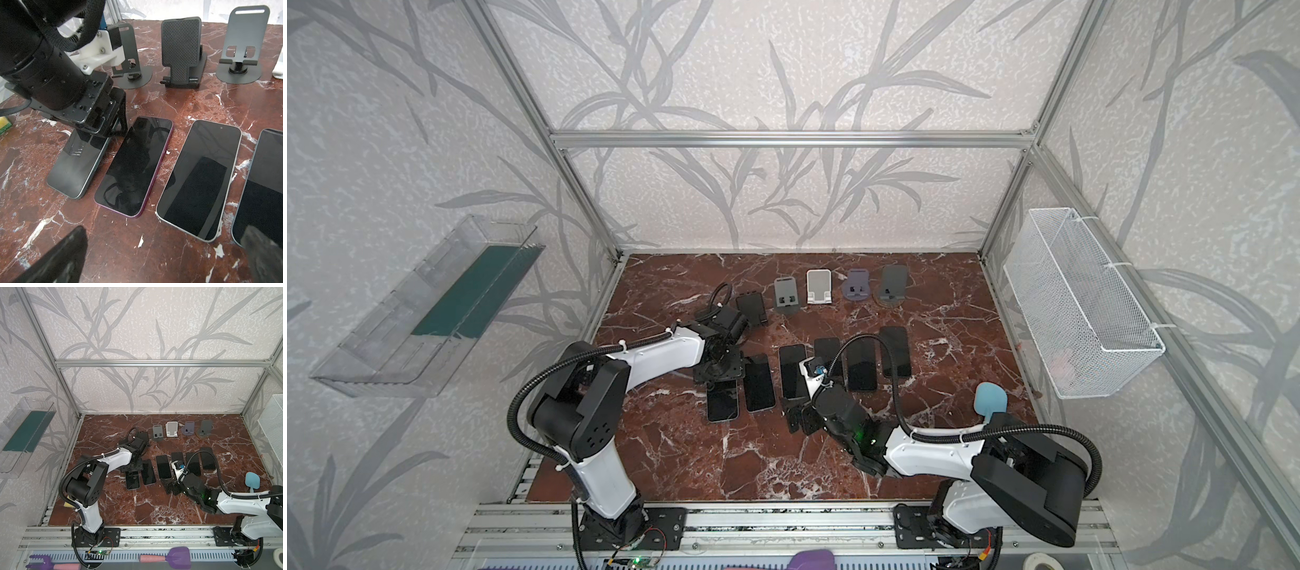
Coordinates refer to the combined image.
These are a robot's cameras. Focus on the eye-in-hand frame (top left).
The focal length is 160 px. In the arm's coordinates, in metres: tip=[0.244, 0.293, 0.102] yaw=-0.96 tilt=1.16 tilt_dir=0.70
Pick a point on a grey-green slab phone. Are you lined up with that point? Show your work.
Grey-green slab phone: pixel (74, 169)
Where the gripper would land if lowered vertically: (179, 253)
Error right in the picture ≈ -0.145 m
Error up in the picture ≈ 0.102 m
Picture right, in the arm's axes = (cos(yaw), sin(yaw)) = (cos(-0.96), sin(-0.96)) = (0.574, -0.819)
Picture up, in the arm's axes = (-sin(yaw), cos(yaw)) = (0.819, 0.574)
Move = error right * picture right + error up * picture up = -0.145 * (0.574, -0.819) + 0.102 * (0.819, 0.574) = (0.000, 0.177) m
New position = tip + move = (0.244, 0.293) + (0.000, 0.177) = (0.244, 0.470) m
Distance to move = sqrt(0.000^2 + 0.177^2) = 0.177 m
Lined up (within 0.02 m)? 0.177 >= 0.02, so no
